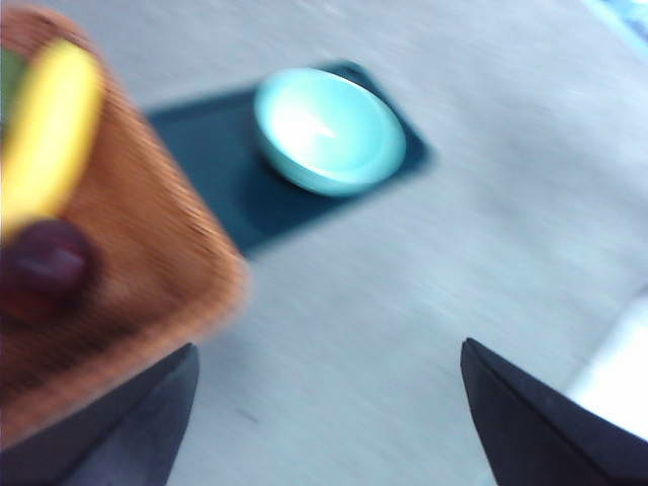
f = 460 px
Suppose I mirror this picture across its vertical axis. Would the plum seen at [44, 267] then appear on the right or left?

right

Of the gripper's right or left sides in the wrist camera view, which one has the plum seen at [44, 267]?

left

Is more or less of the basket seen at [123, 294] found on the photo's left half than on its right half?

more

